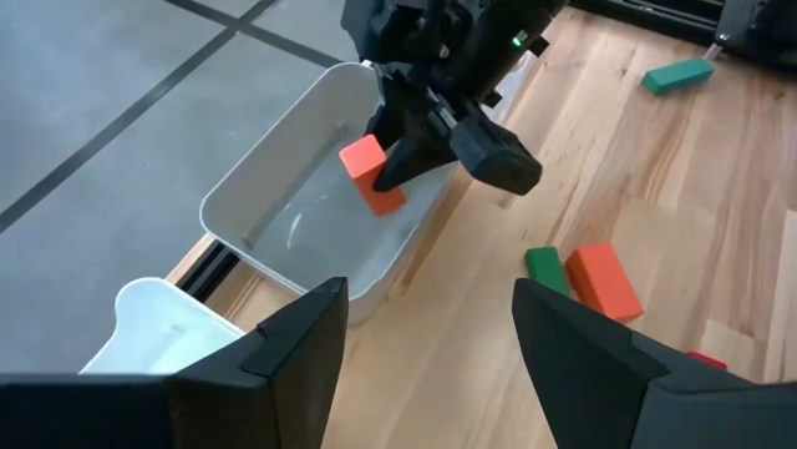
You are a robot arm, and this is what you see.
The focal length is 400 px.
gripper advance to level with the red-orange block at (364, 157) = 20.6 centimetres
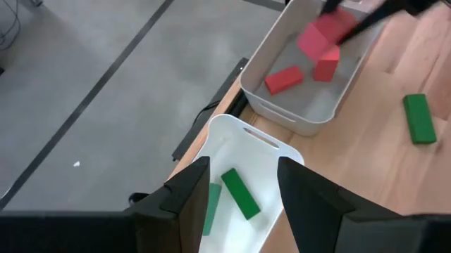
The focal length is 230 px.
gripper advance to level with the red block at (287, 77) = 29.4 centimetres
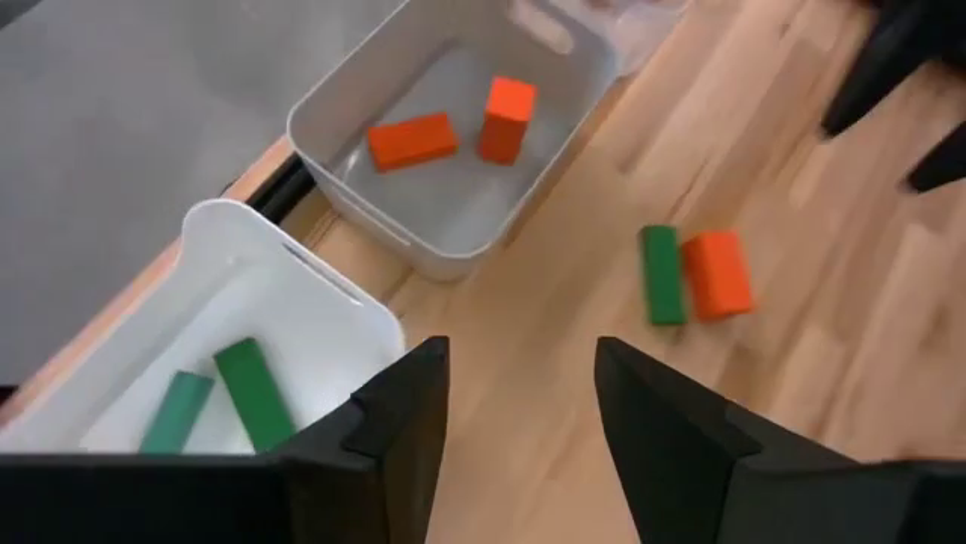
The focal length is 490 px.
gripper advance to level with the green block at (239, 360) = 16.3 centimetres
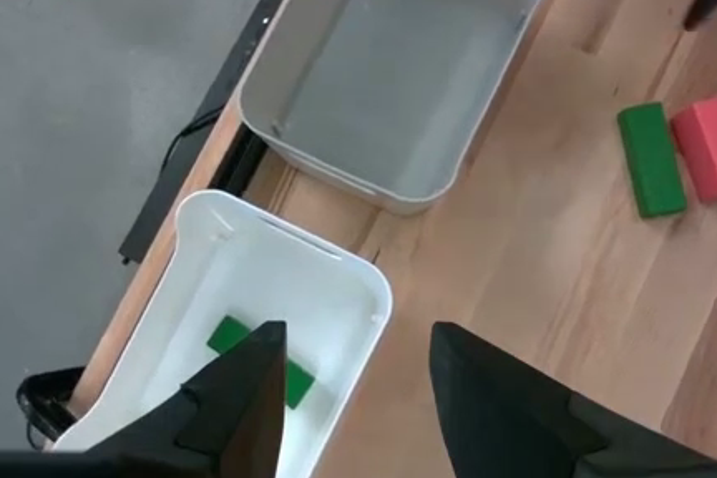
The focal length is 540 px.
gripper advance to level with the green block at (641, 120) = 26.6 centimetres
